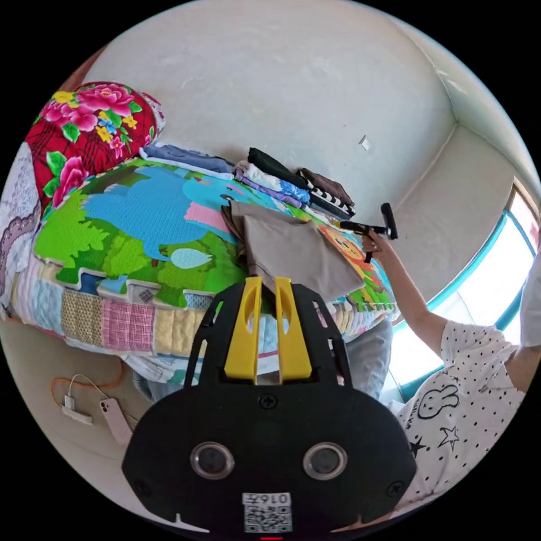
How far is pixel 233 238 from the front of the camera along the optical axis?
1.200ft

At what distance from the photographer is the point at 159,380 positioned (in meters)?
0.204

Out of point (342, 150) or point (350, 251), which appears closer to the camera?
point (350, 251)

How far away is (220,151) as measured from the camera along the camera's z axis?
86.9cm

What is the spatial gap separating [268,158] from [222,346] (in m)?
1.105

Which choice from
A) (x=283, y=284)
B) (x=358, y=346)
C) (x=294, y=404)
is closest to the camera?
(x=294, y=404)

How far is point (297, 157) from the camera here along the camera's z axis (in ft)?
3.393

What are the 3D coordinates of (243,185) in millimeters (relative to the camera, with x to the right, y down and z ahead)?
(-156, -471, 736)

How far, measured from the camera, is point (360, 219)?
171.3cm

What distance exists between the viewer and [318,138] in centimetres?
92.6

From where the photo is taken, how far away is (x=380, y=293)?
0.657m

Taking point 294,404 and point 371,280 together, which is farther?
point 371,280

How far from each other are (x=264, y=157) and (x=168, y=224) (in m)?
0.808

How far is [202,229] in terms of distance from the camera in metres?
0.326

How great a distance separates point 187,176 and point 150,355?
1.994 feet

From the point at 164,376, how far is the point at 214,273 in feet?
0.709

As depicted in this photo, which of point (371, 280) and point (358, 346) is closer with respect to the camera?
point (358, 346)

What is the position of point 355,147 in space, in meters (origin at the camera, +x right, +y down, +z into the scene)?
(0.727, -1.128, 1.003)

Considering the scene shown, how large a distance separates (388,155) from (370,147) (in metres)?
0.287

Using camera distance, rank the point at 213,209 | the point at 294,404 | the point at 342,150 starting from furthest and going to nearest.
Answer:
the point at 342,150 > the point at 213,209 > the point at 294,404

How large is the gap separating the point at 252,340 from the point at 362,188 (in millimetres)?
1870

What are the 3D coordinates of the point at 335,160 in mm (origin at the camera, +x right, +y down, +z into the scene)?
(534, -997, 1093)

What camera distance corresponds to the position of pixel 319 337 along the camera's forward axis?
7.4 cm
